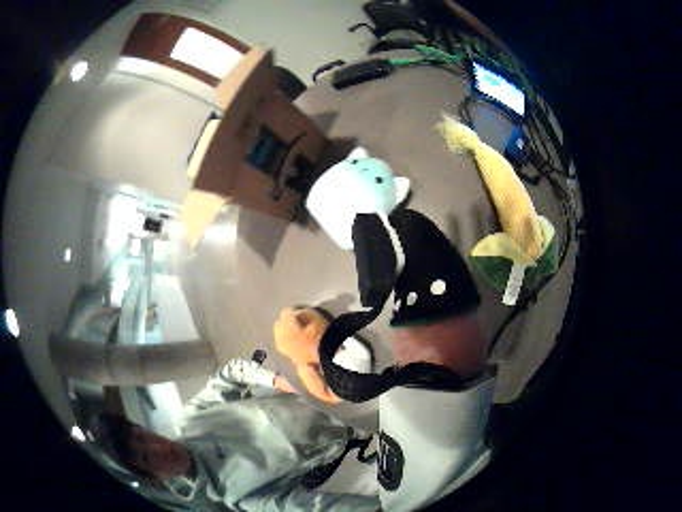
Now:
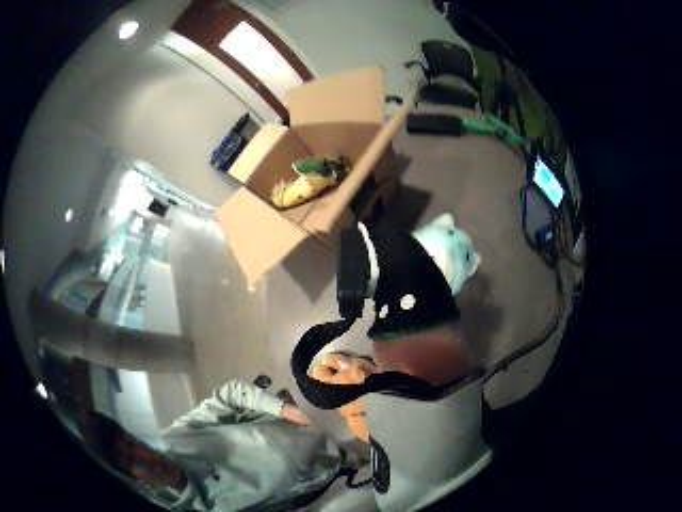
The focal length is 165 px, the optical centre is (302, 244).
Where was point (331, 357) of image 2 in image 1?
[288, 316]
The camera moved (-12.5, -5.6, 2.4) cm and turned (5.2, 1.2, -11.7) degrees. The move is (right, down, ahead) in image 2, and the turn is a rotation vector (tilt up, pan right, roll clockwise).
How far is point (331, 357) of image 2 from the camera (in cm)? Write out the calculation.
In image 1: (288, 316)
Lens distortion: too large to triangulate
Estimated depth: about 28.8 cm
